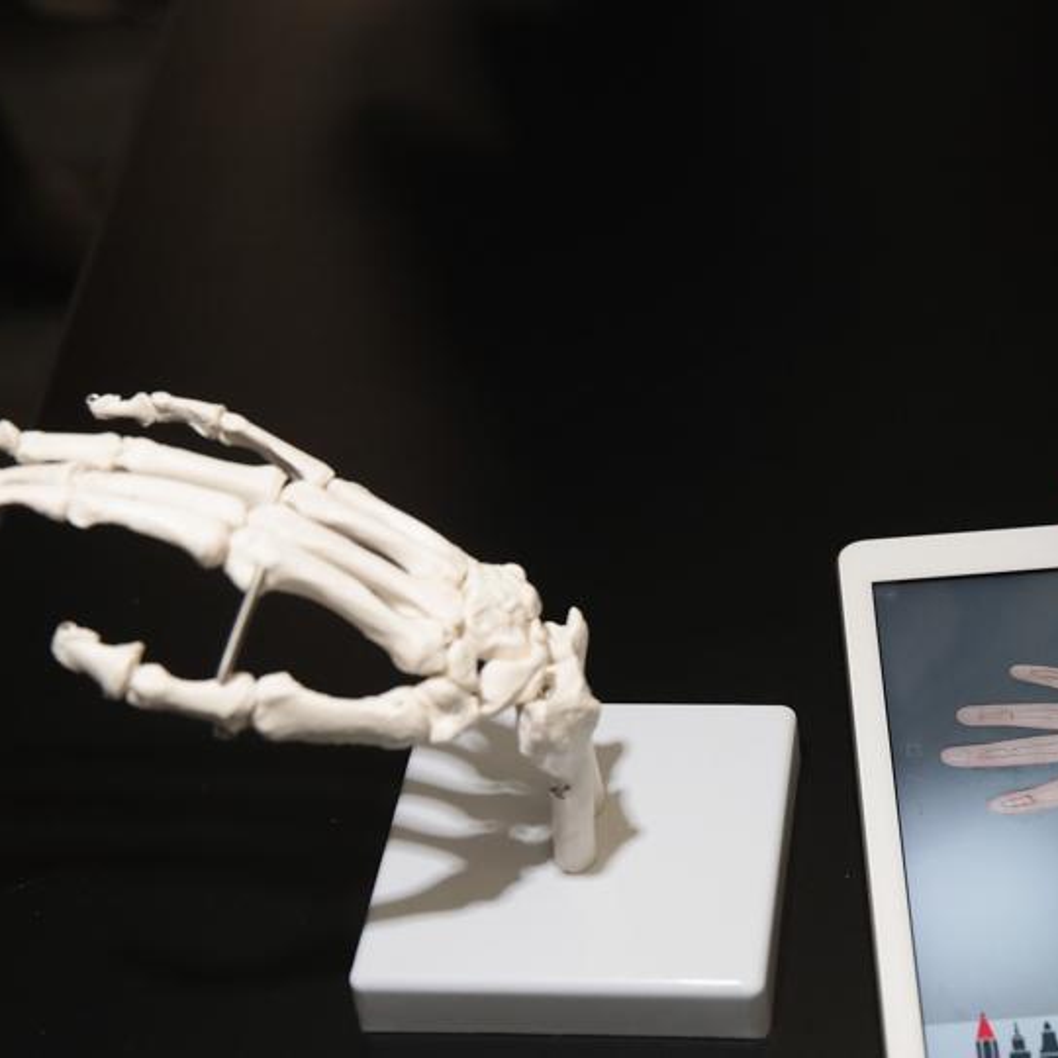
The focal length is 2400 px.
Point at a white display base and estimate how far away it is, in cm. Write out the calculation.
Pixel: (602, 917)
Edge pixels: (355, 957), (786, 823)
Span in pixels = √((786 − 355)² + (957 − 823)²) = 451 px
True span ≈ 12.5 cm
Depth = focal length × true span ÷ span in pixels = 2400 × 12.5 ÷ 451 = 66.5 cm
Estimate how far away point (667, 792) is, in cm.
68.7
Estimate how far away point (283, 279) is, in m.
0.89
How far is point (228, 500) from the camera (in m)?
0.59
